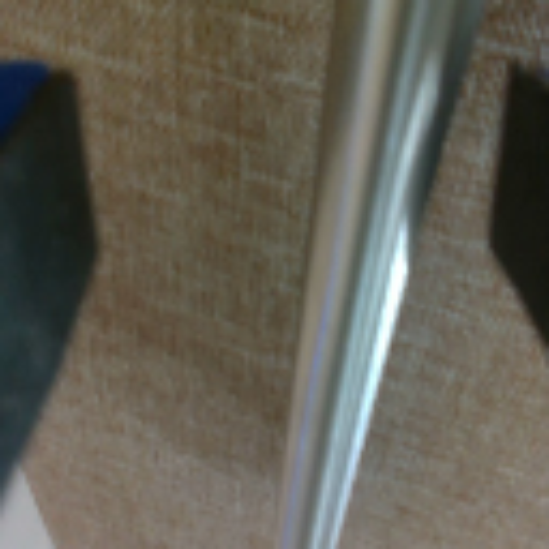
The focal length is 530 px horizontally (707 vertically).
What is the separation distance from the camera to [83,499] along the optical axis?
18.0 centimetres

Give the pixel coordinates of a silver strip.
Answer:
(353, 259)

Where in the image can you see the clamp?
[362,238]

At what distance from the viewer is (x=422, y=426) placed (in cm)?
12.4
